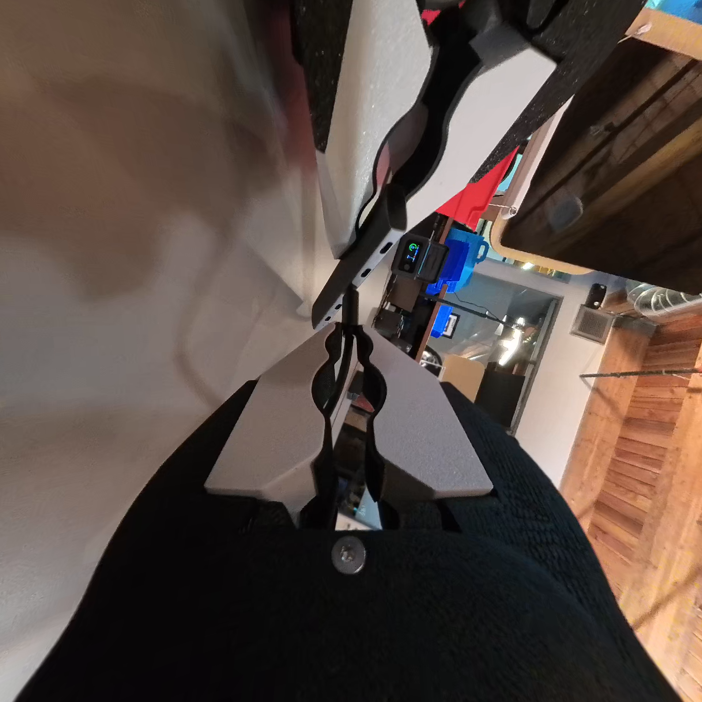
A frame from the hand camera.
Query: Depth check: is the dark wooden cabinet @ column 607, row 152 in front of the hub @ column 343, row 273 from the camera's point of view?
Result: no
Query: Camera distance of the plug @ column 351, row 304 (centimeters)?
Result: Maybe 14.9 centimeters.
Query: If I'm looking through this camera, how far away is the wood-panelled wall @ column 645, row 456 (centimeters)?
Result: Around 303.6 centimeters.
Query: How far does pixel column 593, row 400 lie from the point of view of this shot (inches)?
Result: 140.6 inches from the camera.
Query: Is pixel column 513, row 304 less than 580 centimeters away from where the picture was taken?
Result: yes
